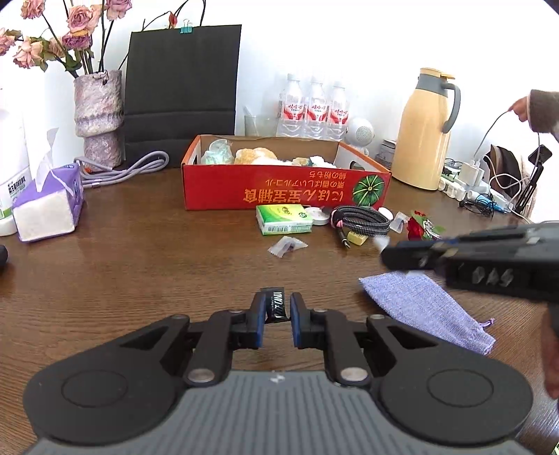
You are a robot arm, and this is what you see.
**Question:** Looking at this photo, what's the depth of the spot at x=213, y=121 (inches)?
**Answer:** 20.0 inches

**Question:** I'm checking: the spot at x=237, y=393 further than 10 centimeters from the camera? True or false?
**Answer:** False

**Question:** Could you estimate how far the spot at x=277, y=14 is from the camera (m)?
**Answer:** 0.483 meters

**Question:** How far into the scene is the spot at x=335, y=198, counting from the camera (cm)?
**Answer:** 39.9 centimeters

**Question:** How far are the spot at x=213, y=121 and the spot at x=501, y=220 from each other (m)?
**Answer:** 0.746 meters

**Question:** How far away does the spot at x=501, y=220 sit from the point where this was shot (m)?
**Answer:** 0.494 meters

